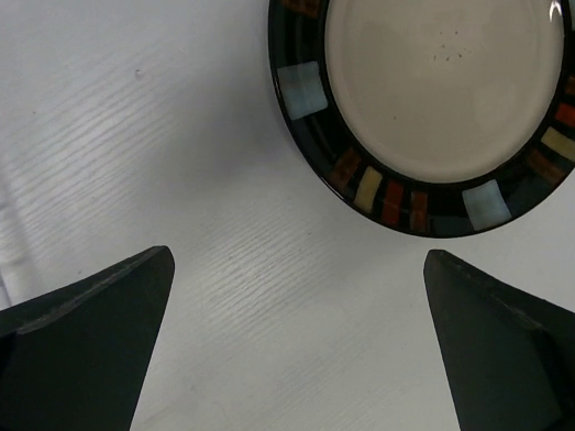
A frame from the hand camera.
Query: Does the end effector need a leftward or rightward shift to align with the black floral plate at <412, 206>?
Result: Right
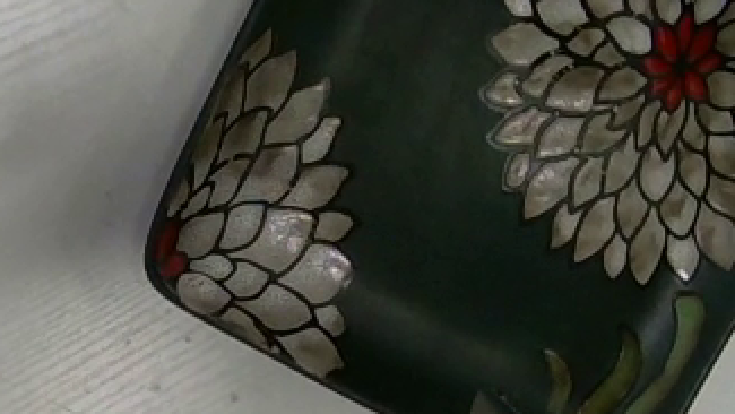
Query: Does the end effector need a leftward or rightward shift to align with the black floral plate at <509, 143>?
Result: Right
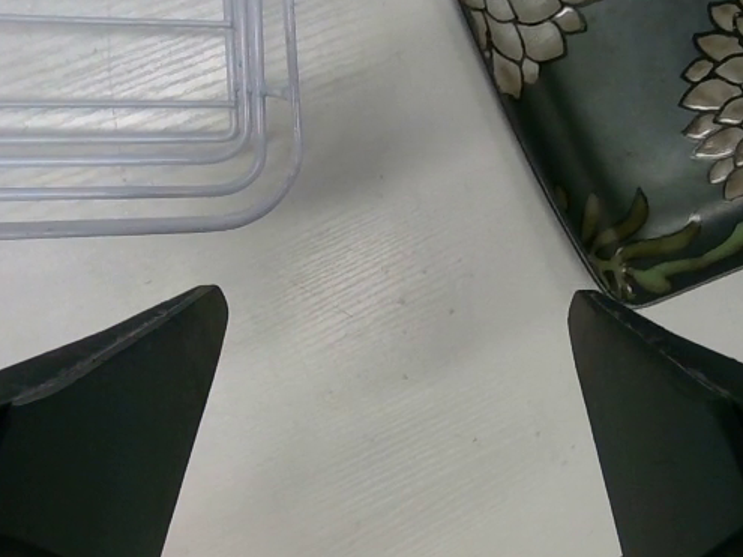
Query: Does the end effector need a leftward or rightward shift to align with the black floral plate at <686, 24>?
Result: Right
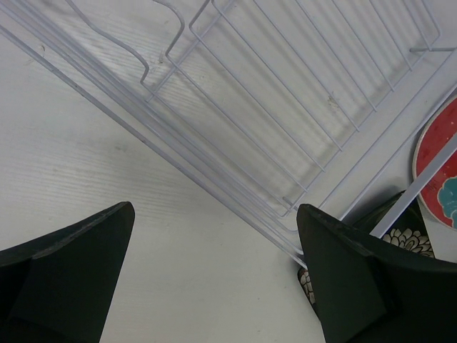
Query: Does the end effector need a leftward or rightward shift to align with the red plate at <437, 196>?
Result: Right
